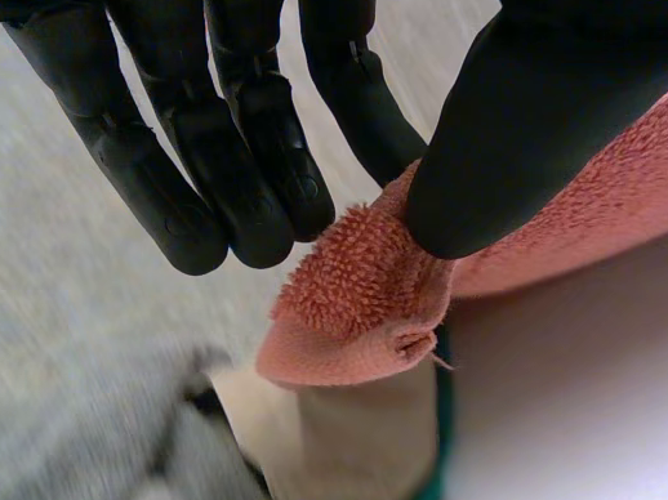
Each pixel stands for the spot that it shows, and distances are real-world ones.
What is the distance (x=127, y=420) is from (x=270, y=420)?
57mm

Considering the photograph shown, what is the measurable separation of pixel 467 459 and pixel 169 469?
0.137 meters

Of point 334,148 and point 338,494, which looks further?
point 334,148

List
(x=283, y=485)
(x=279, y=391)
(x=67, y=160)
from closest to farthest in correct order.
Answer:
(x=283, y=485) → (x=279, y=391) → (x=67, y=160)

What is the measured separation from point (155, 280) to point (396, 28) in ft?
1.137

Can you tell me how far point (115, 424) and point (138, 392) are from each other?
1.8cm

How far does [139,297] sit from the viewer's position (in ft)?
1.693

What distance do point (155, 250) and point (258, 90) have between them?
420 millimetres

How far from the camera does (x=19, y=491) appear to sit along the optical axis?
15.9 cm

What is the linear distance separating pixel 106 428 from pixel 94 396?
0.017 meters

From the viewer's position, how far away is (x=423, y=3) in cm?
50.0

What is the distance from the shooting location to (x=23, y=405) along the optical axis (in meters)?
0.493

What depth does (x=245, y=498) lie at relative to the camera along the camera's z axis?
0.168m

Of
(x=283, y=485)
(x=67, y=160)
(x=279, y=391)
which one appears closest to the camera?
(x=283, y=485)

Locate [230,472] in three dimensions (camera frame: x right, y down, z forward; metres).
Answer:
(-0.038, 0.082, 0.180)

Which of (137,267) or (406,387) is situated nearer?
(406,387)

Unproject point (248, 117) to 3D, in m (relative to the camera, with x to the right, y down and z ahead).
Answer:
(-0.022, -0.034, 0.133)

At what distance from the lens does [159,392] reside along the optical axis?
0.204m

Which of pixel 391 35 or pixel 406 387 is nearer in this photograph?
pixel 406 387

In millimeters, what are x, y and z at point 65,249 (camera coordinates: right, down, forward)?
(-266, -1, 490)

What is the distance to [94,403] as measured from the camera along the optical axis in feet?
0.608

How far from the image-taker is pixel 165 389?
0.209m

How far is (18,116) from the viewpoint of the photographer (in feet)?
1.531
